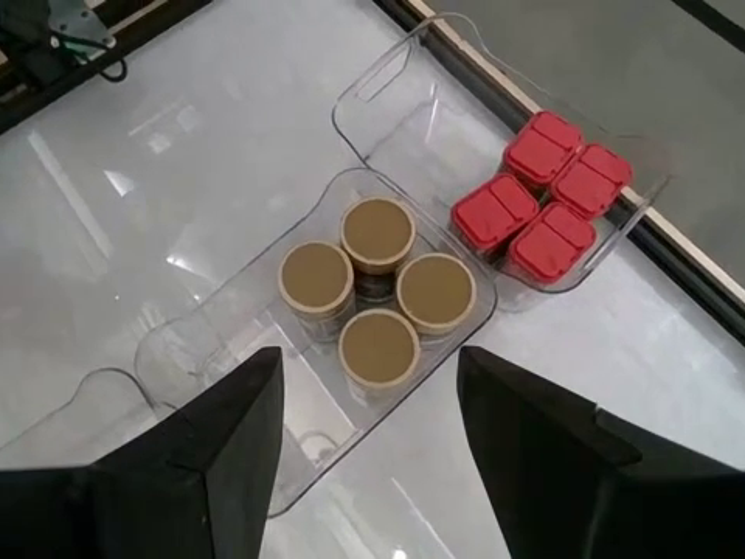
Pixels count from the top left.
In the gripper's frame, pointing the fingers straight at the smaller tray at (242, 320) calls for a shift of 94 millimeters to the left and 157 millimeters down.
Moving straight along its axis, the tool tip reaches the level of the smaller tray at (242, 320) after 357 millimeters.
